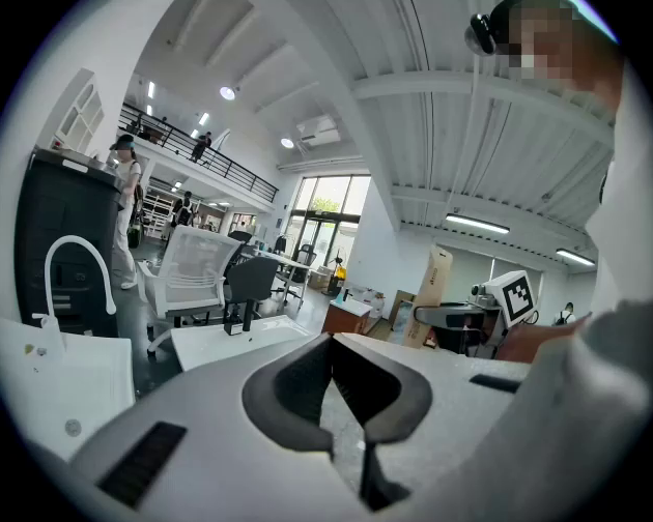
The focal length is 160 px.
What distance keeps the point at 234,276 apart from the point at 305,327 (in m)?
1.38

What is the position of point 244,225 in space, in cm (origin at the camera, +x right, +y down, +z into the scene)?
(-352.3, -152.0, 615.6)

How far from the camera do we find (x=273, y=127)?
448.1 cm

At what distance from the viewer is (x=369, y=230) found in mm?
4473

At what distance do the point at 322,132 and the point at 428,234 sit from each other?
4500 millimetres

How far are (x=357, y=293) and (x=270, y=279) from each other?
328.0 cm

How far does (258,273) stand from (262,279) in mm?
73

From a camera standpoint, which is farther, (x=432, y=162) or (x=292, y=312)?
(x=292, y=312)

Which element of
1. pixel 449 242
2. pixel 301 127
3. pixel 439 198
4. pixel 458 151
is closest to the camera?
pixel 458 151

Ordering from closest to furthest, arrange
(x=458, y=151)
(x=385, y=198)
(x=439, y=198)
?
(x=458, y=151) → (x=439, y=198) → (x=385, y=198)

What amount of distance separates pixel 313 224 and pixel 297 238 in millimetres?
808

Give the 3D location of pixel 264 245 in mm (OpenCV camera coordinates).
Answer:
(-2230, -540, 5431)

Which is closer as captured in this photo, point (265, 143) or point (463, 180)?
point (463, 180)

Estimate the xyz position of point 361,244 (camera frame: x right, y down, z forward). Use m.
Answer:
(1.026, -0.475, 4.539)

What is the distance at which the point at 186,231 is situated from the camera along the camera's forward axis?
0.61 m

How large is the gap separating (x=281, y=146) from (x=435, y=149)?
249.13 inches

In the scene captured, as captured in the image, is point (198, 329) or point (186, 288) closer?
point (198, 329)

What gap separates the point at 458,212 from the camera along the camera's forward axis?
2415 mm

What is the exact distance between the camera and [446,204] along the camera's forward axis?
81.96 inches

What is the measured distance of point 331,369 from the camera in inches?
3.89

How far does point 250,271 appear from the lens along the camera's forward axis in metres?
1.09

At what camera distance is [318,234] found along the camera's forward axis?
5.53m

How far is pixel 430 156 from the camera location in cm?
151.3
